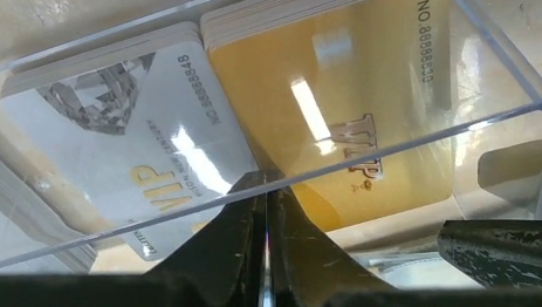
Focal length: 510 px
Give me the range from the camera to pixel (404, 116). (in cm) Leave out the unit. -> 13.2
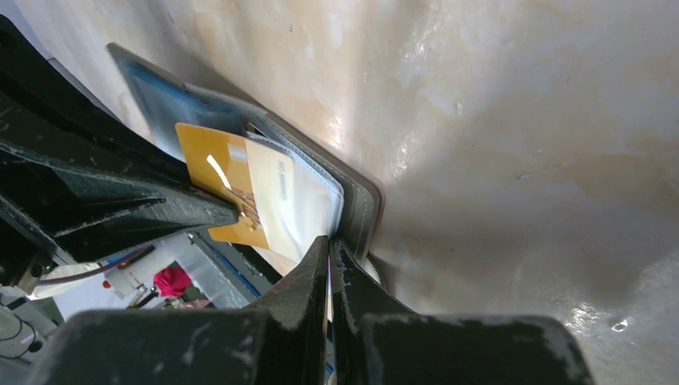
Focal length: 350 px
Give me the range from the camera to pixel (203, 237). (in cm) Leave out the unit. -> 40.7
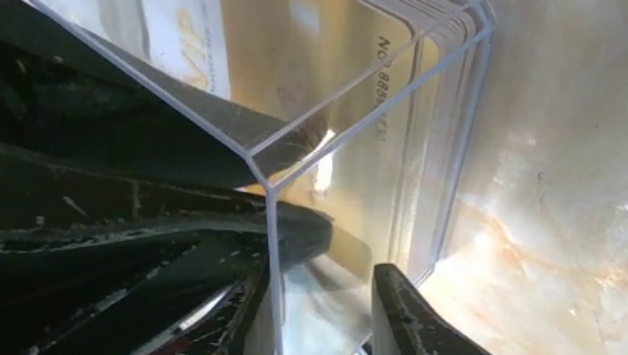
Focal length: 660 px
Give me the range from the camera to pixel (497, 215). (in cm) Leave out the unit. -> 16.0
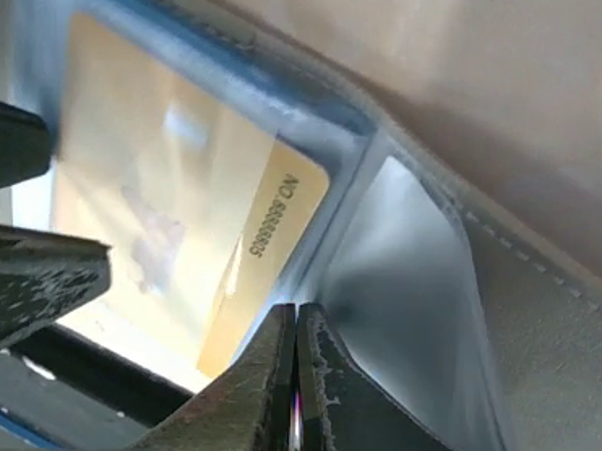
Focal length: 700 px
Give me the range from the camera to pixel (365, 122). (in cm) Leave out the unit. -> 11.4
